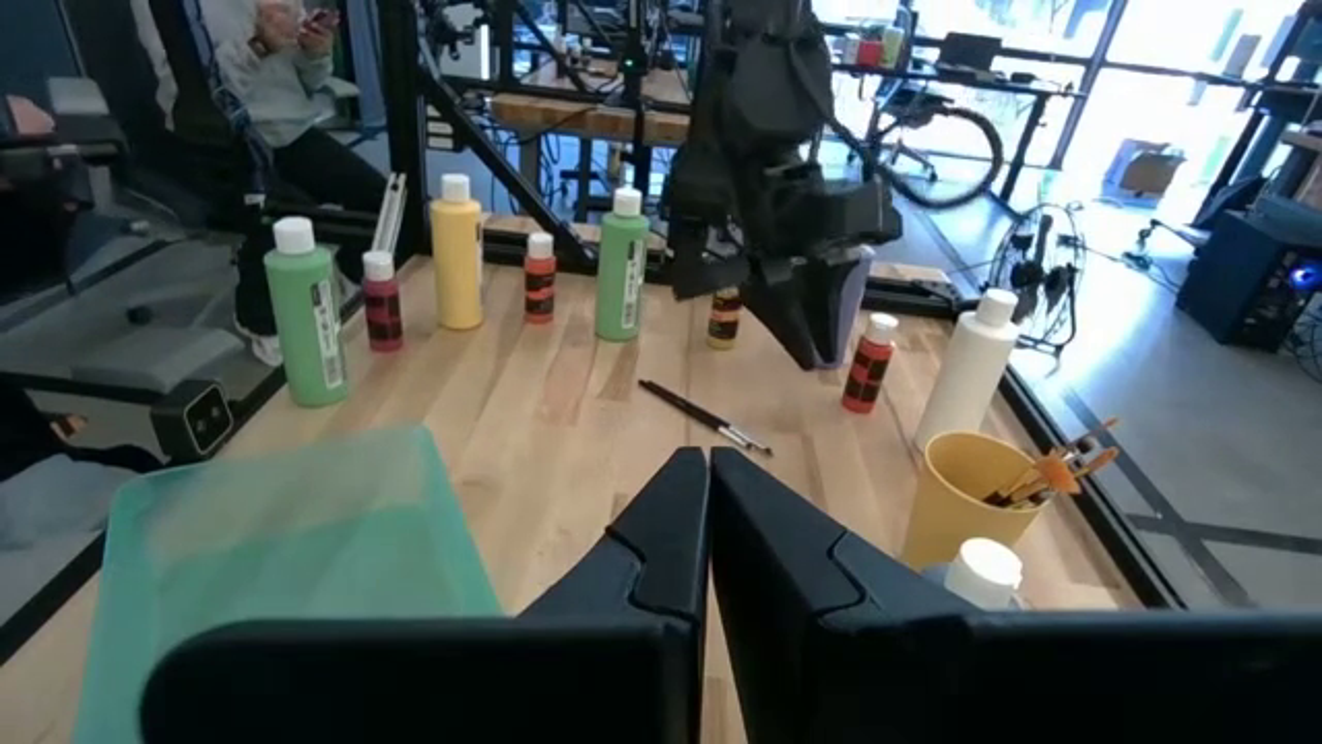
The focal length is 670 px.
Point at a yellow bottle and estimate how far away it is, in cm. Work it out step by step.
Location: (457, 213)
Endpoints: (454, 174), (457, 329)
Size in the image = √((457 − 454)² + (329 − 174)²) = 155 px
Physical size ≈ 16.2 cm
Depth = focal length × physical size ÷ size in the image = 670 × 16.2 ÷ 155 = 70.0 cm
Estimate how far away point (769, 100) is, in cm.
39.8
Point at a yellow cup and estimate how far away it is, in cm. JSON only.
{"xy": [976, 463], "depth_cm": 47.7}
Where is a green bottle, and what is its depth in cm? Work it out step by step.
Location: (300, 275)
Endpoints: (292, 217), (317, 405)
Size in the image = √((317 − 292)² + (405 − 217)²) = 190 px
Physical size ≈ 16.4 cm
Depth = focal length × physical size ÷ size in the image = 670 × 16.4 ÷ 190 = 57.8 cm
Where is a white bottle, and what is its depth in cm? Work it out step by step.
Location: (984, 337)
Endpoints: (944, 361), (997, 383)
Size in the image = √((997 − 944)² + (383 − 361)²) = 57 px
Physical size ≈ 4.7 cm
Depth = focal length × physical size ÷ size in the image = 670 × 4.7 ÷ 57 = 55.2 cm
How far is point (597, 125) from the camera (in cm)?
176.2
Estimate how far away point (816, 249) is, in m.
0.464
